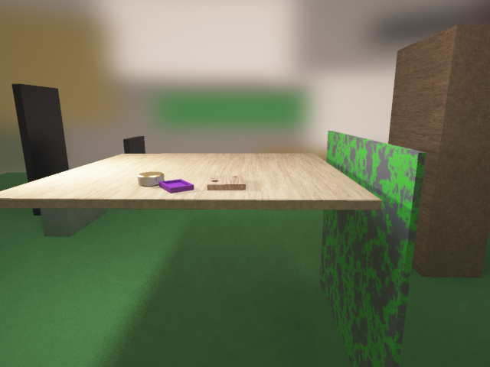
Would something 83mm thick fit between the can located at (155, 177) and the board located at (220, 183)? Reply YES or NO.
YES
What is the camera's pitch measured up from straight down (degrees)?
about 77 deg
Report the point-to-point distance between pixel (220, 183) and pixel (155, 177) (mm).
about 220mm
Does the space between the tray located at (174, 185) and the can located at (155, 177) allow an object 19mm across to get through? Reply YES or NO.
NO
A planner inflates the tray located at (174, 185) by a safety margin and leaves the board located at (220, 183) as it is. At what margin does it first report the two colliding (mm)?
about 41mm
